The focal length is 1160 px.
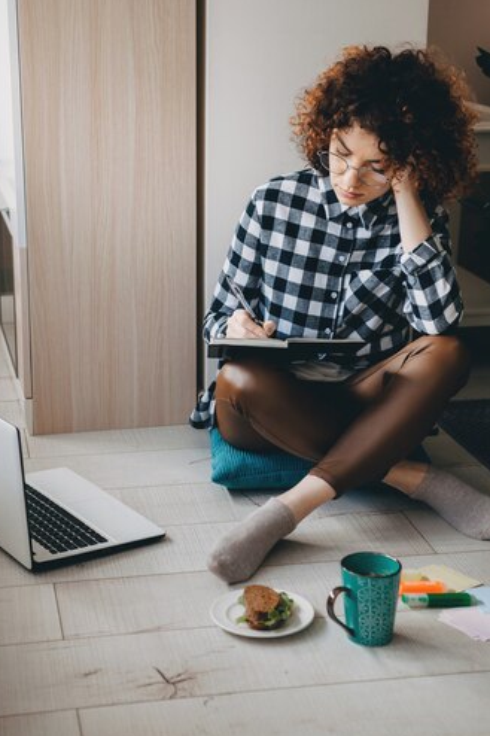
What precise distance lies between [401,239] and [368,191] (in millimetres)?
147

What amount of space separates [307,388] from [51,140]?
912mm

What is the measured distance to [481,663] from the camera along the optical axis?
6.70 feet

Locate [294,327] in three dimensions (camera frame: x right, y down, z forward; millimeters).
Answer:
(114, -95, 2695)

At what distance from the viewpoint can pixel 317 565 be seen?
2.37 metres

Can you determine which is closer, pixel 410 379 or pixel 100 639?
pixel 100 639

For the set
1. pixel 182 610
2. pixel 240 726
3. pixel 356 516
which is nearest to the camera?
pixel 240 726

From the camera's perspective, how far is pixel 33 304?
2.96 meters

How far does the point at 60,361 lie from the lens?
9.93 ft

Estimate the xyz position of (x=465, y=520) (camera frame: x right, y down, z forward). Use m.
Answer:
(0.47, 0.33, 2.53)

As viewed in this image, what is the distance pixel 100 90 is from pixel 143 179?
0.81ft

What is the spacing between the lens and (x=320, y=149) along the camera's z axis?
2.61m

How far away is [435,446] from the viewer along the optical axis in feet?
9.99

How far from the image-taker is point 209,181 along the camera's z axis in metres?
2.97

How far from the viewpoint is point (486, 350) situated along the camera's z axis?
379 cm

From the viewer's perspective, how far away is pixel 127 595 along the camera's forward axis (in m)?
2.24

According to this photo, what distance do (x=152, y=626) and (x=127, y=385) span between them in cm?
107

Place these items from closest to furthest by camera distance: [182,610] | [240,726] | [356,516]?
[240,726]
[182,610]
[356,516]

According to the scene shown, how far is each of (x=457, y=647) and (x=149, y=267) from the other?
1.35 meters

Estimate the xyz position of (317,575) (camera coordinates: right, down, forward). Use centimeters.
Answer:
(14, 41, 233)

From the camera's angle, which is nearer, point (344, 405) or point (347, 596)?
point (347, 596)

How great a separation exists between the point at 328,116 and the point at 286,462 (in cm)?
79

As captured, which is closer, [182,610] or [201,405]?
[182,610]
